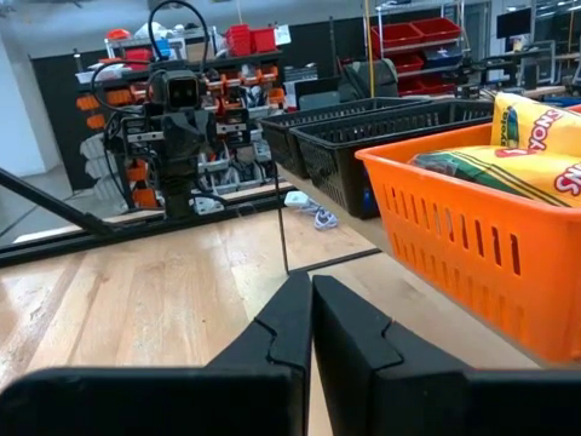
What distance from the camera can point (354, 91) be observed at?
115.41 inches

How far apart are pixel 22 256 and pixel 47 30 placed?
4.17 meters

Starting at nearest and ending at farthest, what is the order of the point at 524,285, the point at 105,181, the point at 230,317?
1. the point at 524,285
2. the point at 230,317
3. the point at 105,181

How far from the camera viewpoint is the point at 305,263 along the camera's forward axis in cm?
53.8

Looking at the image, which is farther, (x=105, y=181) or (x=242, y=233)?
(x=105, y=181)

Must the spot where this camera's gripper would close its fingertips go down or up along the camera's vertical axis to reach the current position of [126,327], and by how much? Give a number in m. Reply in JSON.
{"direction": "down", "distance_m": 0.108}

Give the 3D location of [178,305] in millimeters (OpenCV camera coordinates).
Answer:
(-139, 109, 477)

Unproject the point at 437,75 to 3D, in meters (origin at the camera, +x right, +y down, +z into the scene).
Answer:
(1.487, -1.444, 4.033)

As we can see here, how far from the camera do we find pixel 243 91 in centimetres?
223.6

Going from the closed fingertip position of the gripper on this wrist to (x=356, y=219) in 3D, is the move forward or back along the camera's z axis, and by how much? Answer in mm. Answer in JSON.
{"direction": "forward", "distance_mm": 167}

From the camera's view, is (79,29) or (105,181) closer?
(105,181)

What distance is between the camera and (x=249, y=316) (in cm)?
43.4

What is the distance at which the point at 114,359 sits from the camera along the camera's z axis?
0.39m

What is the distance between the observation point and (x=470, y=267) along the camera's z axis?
0.477ft

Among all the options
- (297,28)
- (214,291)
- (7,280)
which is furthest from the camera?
(297,28)

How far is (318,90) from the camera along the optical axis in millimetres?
2304

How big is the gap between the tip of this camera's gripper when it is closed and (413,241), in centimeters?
8.8

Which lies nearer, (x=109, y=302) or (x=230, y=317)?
(x=230, y=317)

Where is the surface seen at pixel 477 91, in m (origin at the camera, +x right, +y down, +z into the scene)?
(1.260, -0.855, 2.694)

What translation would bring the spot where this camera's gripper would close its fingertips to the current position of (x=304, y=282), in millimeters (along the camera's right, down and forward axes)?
(-2, -4, -16)

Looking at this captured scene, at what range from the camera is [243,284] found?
50.8 cm

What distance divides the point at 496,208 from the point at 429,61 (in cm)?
485.7

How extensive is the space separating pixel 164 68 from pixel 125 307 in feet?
1.15

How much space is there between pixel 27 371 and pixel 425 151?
432 millimetres

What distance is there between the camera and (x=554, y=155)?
0.16 m

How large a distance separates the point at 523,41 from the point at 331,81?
314.3cm

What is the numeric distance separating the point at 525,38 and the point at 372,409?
5220 millimetres
